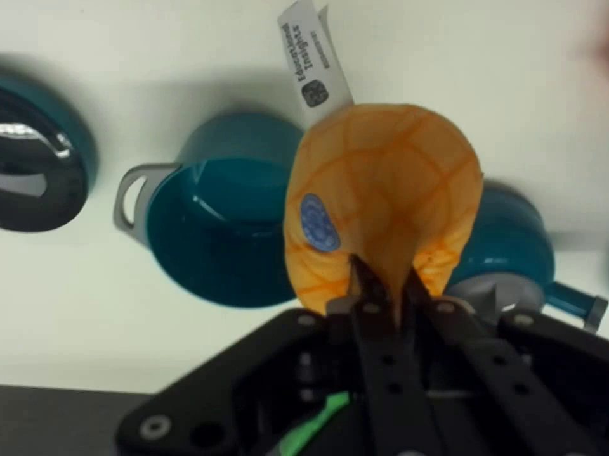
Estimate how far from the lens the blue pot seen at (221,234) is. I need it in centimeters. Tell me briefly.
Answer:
The distance between the lens and the blue pot seen at (221,234) is 35.1 centimetres.
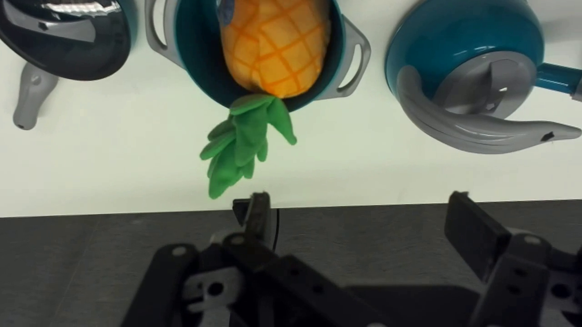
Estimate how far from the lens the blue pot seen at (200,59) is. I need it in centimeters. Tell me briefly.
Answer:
The distance between the lens and the blue pot seen at (200,59) is 25.3 centimetres.
